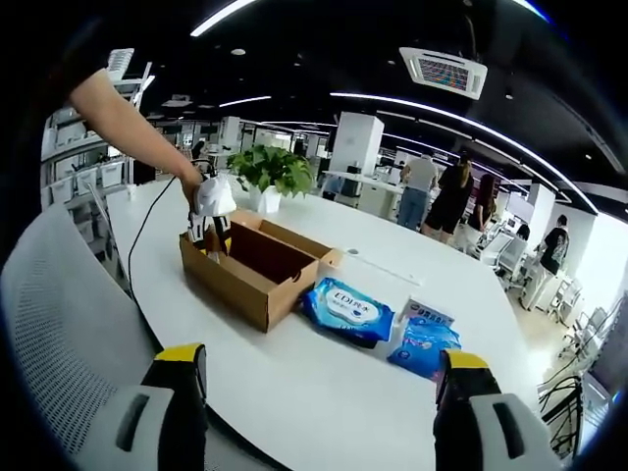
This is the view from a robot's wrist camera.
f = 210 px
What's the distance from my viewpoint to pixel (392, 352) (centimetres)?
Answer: 31.4 cm
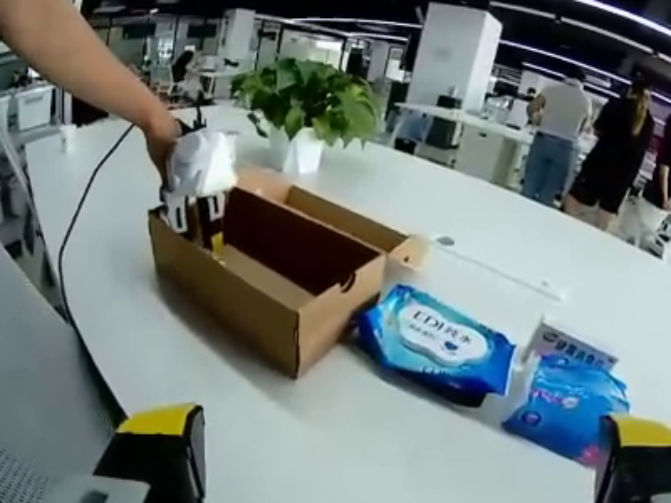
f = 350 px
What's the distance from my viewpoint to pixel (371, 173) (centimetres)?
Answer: 99.9 cm
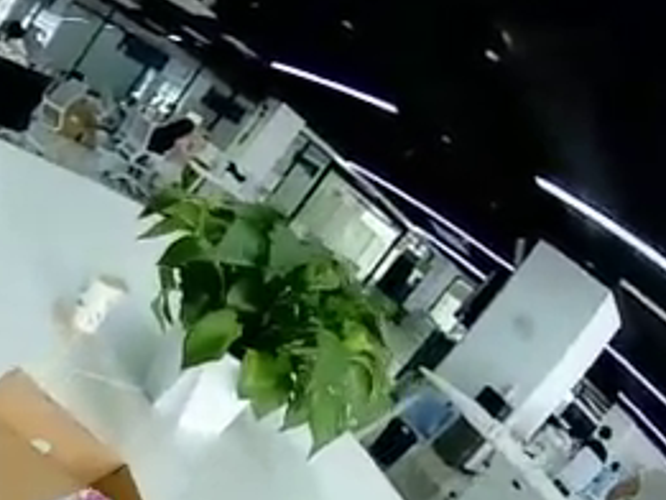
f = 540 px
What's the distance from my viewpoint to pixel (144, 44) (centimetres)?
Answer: 571.5 cm
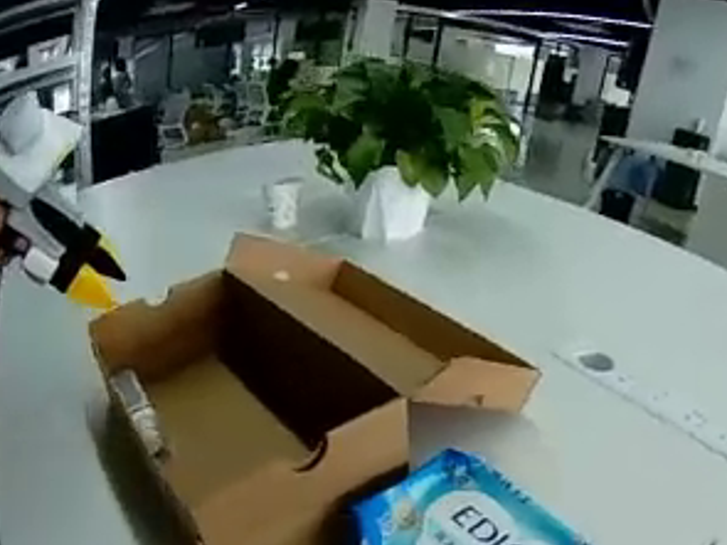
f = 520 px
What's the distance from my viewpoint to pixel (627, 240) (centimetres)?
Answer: 96.3 cm
